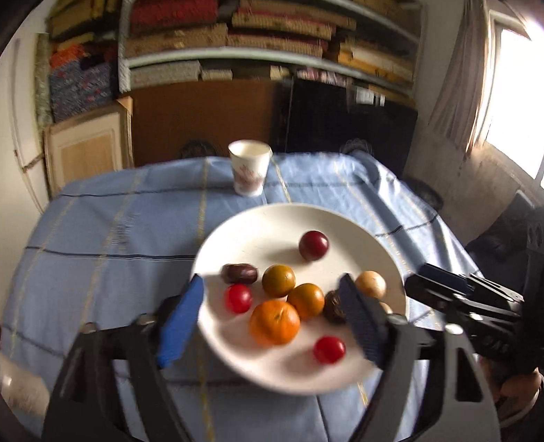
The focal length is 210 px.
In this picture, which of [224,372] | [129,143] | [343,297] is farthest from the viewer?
[129,143]

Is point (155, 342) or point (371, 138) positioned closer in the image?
point (155, 342)

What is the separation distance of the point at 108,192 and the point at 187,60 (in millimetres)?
923

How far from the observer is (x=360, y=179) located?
0.49 m

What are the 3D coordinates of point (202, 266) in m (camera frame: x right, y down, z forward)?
(-0.076, 0.050, 0.223)

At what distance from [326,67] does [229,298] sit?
131.4 cm

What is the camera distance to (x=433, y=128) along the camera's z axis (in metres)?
1.07

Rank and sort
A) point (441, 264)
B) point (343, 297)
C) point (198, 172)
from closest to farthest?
1. point (343, 297)
2. point (441, 264)
3. point (198, 172)

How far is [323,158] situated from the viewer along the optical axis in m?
0.53

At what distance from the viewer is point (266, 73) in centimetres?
98.8

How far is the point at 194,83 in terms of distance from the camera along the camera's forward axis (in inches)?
34.67

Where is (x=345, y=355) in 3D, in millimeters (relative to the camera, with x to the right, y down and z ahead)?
(76, 138, 179)

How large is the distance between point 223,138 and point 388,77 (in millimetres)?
1136

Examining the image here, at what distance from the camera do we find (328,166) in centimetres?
51.1

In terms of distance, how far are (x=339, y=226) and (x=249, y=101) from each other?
3.199 feet

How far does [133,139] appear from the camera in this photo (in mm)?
924

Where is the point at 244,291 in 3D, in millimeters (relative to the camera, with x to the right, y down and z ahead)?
(-27, 71, 206)

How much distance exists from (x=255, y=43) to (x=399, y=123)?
1050 mm

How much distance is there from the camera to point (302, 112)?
3.377ft

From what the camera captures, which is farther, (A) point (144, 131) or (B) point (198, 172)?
(A) point (144, 131)

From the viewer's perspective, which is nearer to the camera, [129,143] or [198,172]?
[198,172]

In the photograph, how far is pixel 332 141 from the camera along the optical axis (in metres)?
1.17

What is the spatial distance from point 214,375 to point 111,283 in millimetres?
174
